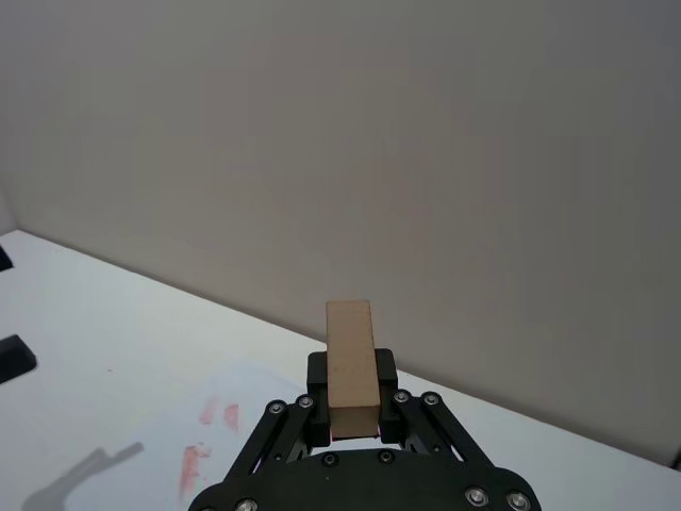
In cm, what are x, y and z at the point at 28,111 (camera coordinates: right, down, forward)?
(-41.5, -19.3, 55.2)

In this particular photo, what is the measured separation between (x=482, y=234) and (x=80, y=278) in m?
0.535

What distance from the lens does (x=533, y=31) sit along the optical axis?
238mm

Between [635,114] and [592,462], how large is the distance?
26.0 cm

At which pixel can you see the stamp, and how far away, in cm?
(350,363), 15.9 cm

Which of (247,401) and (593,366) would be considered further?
(247,401)

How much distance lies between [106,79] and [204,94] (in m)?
0.142

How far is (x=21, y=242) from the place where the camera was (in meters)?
0.663

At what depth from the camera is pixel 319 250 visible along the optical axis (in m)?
0.406

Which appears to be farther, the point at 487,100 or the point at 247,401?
the point at 247,401

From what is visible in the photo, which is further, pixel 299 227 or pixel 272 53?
pixel 299 227

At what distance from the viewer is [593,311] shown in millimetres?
297

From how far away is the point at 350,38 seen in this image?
0.293 meters

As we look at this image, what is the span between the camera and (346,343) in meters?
0.165

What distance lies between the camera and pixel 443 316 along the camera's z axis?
0.368 meters

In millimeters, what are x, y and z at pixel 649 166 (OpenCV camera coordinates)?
(179, -52, 239)

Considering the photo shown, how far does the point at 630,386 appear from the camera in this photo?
0.309 m

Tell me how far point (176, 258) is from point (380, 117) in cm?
34.6
